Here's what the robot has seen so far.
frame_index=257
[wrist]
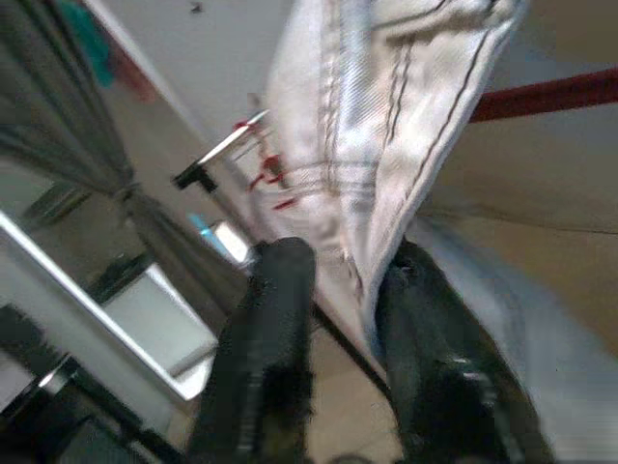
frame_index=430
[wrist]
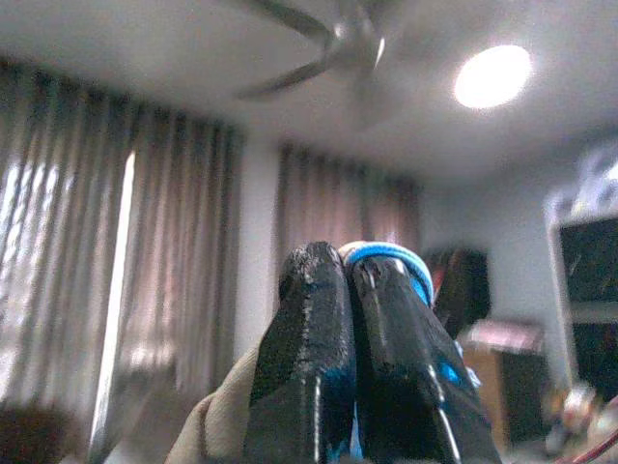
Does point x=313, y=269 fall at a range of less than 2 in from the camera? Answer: Nope.
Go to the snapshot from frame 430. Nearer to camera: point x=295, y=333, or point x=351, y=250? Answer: point x=295, y=333
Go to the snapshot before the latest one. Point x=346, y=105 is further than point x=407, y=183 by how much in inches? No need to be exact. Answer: 1
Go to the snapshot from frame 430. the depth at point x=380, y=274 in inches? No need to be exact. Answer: 3
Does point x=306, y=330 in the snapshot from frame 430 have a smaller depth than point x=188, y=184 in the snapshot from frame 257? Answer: Yep.
